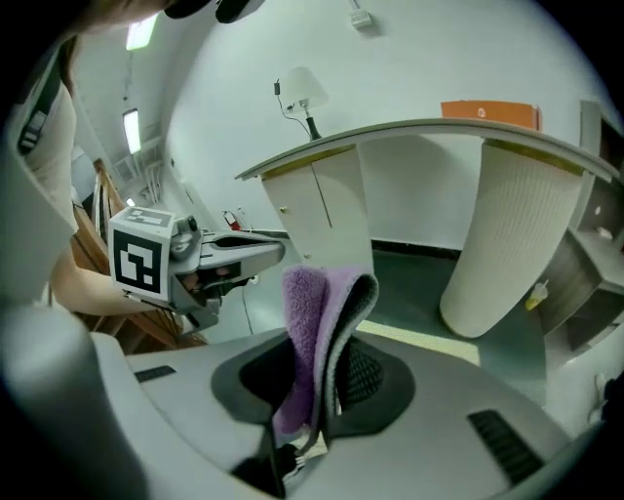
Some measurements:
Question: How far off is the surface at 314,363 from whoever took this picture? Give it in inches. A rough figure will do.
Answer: 3 in.

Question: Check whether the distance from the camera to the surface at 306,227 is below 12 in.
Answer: No.

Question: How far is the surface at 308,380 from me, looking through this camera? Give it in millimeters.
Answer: 82 mm.

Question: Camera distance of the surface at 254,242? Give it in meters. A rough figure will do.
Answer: 0.19 m.

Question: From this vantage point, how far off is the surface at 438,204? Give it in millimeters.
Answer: 612 mm.

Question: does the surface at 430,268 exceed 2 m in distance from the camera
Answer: No.

